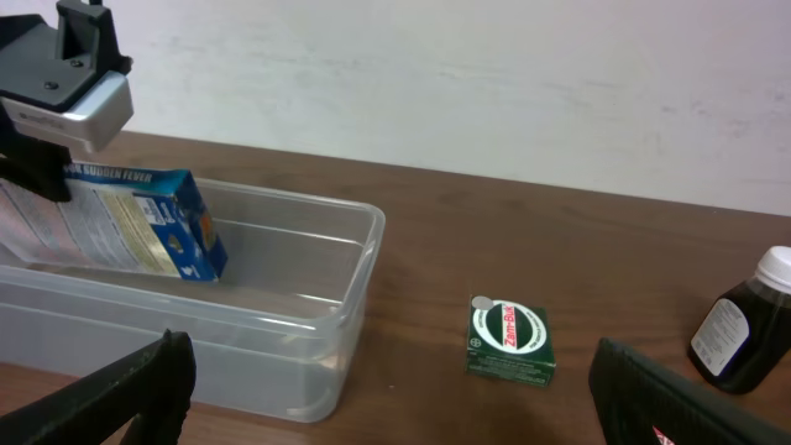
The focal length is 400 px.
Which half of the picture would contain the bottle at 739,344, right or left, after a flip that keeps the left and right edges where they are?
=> Right.
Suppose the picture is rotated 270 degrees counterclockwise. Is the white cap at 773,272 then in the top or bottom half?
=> Bottom.
